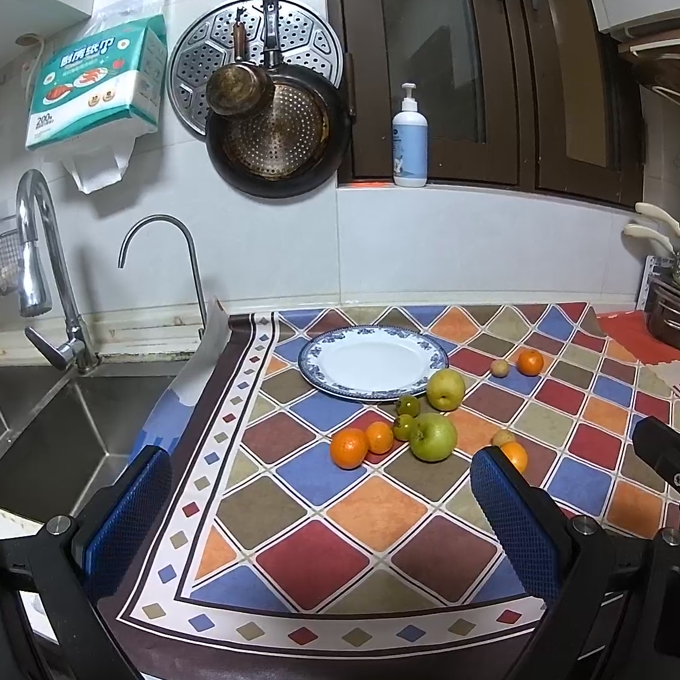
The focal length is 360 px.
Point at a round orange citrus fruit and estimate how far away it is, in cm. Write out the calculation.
Pixel: (349, 444)
Endpoints: (330, 448), (367, 448)
Size in the image = 367 − 330 = 37 px
Physical size ≈ 3.7 cm
Depth = focal length × physical size ÷ size in the image = 360 × 3.7 ÷ 37 = 36.0 cm
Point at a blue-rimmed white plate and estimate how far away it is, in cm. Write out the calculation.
Pixel: (366, 363)
Endpoints: (298, 364), (448, 364)
Size in the image = 448 − 298 = 150 px
Physical size ≈ 21.6 cm
Depth = focal length × physical size ÷ size in the image = 360 × 21.6 ÷ 150 = 51.8 cm
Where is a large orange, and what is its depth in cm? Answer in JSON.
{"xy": [530, 363], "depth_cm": 46.4}
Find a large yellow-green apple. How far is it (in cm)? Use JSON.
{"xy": [435, 433], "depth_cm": 33.2}
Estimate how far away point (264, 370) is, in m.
0.53
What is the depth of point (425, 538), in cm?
26.7
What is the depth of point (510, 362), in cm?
51.4
